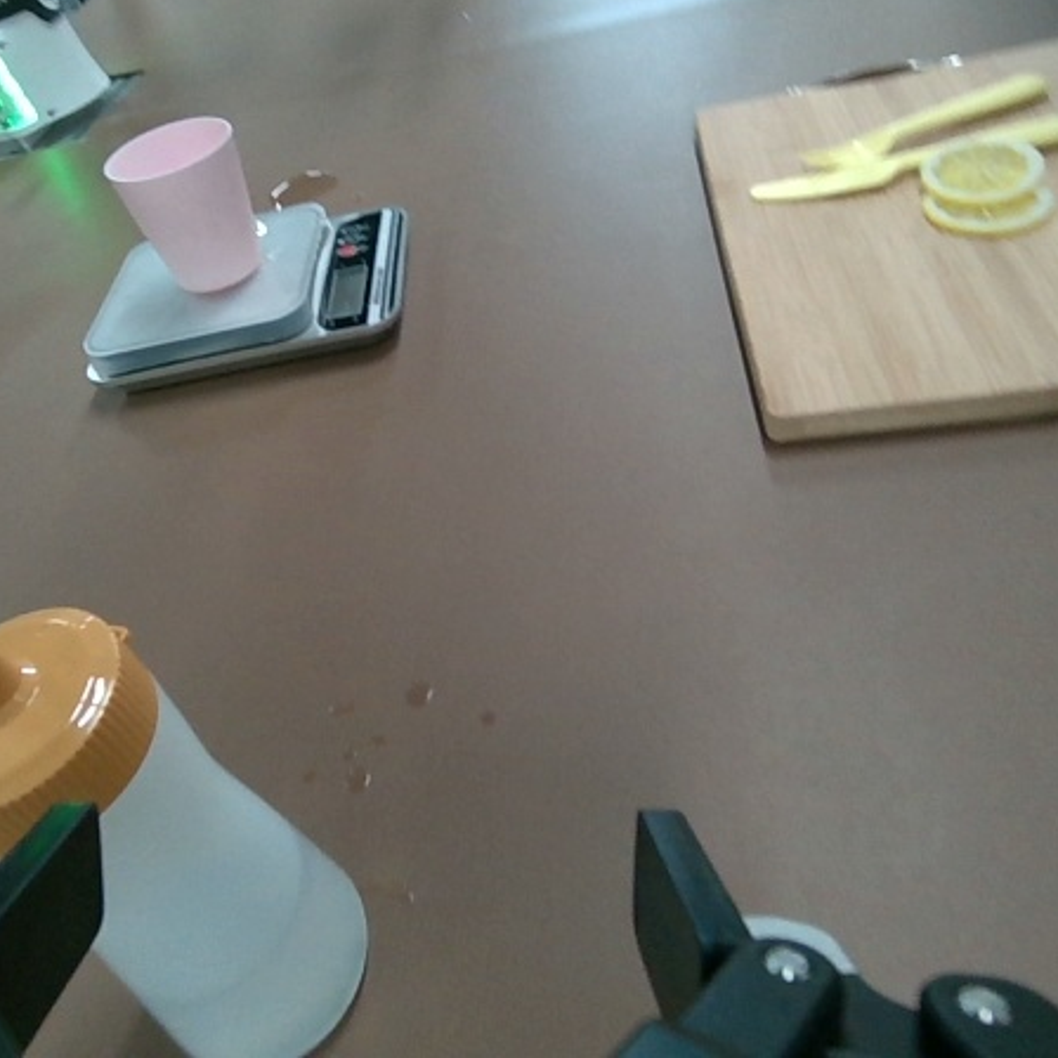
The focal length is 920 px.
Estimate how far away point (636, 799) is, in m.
0.313
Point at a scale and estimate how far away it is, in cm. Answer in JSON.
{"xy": [232, 329], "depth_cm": 53.5}
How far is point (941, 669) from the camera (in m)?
0.320
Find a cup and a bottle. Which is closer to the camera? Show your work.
Cup: at (190, 201), depth ≈ 51.3 cm
Bottle: at (209, 870), depth ≈ 22.7 cm
Depths: 22.7 < 51.3
Answer: bottle
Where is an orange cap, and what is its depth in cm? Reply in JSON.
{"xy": [8, 728], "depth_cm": 19.0}
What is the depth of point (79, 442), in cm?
55.6
